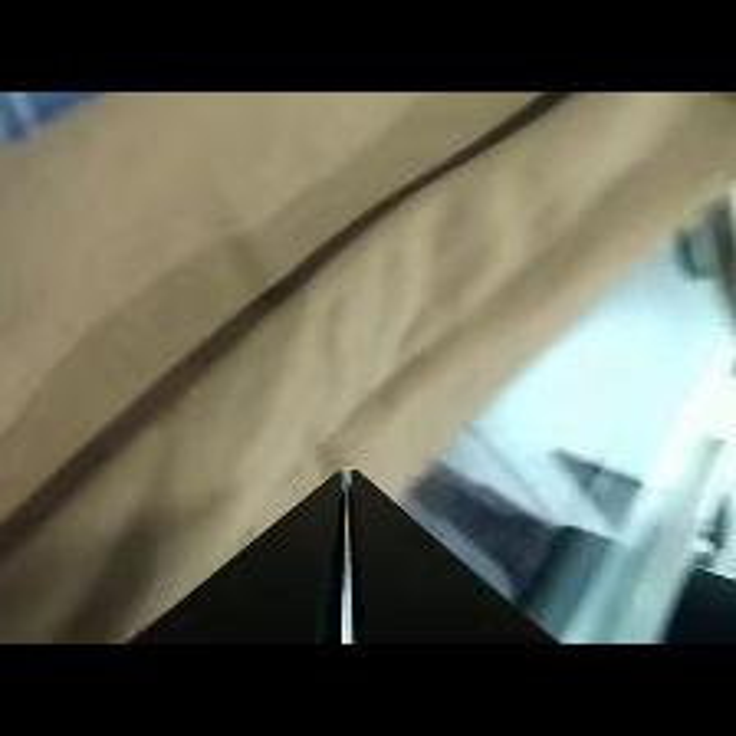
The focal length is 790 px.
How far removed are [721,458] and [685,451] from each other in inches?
3.43

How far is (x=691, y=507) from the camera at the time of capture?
2.113 ft

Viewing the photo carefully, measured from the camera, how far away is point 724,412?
2.289 feet

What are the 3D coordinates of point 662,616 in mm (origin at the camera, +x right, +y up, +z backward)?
(235, -174, -581)

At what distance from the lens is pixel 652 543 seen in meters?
0.595

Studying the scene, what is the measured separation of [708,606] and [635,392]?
0.189 metres

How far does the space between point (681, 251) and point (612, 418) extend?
13.8 centimetres

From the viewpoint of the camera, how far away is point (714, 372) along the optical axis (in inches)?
25.92

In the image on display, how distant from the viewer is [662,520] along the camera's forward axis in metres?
0.605

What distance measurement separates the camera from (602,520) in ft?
1.663

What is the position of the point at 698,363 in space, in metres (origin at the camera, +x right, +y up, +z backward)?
(0.275, 0.014, -0.611)

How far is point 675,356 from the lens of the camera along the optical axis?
0.563 metres

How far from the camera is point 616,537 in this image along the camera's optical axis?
1.736ft

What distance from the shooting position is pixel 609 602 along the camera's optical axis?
0.535m

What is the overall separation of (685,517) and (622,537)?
12.9 cm

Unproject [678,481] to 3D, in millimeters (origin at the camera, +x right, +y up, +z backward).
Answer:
(266, -80, -625)

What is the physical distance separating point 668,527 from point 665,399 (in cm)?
12.1
